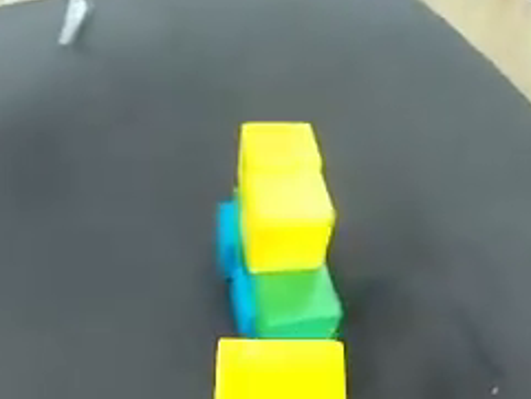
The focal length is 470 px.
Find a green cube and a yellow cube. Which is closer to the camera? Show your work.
Green cube: at (298, 307), depth ~ 17.9 cm
Yellow cube: at (278, 389), depth ~ 10.4 cm
Compare the depths: 10.4 < 17.9
Answer: yellow cube
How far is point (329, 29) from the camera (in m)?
0.485
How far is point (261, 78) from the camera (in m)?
0.396
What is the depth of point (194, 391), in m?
0.211
